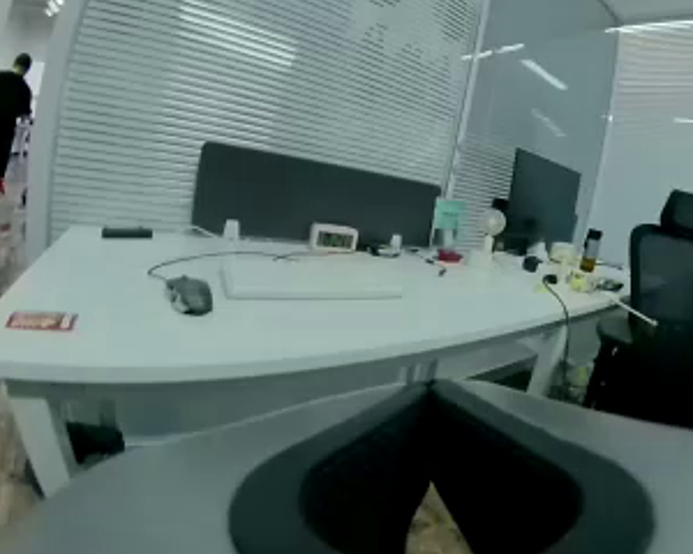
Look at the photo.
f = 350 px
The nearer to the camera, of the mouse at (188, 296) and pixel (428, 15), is the mouse at (188, 296).
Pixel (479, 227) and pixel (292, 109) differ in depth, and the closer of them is pixel (292, 109).
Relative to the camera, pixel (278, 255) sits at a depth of ninety centimetres.
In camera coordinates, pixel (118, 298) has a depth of fifty-two centimetres.
